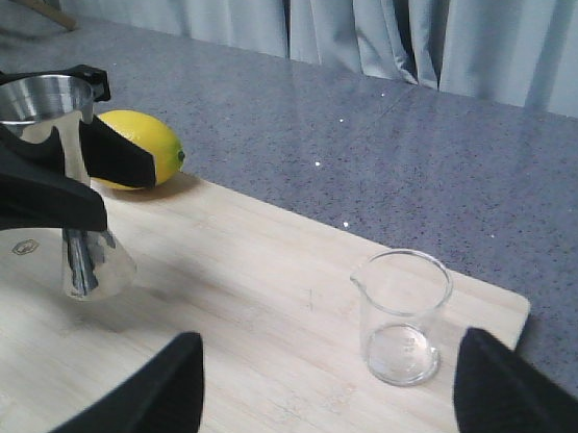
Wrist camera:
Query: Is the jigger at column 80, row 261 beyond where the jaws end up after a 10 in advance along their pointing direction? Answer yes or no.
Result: no
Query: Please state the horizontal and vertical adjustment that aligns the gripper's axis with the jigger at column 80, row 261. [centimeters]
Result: Move the gripper 14.1 cm left and 4.7 cm down.
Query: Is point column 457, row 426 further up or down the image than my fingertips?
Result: Point column 457, row 426 is further down in the image.
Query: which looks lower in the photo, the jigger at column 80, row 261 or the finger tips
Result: In the photo, the finger tips appear lower than the jigger at column 80, row 261.
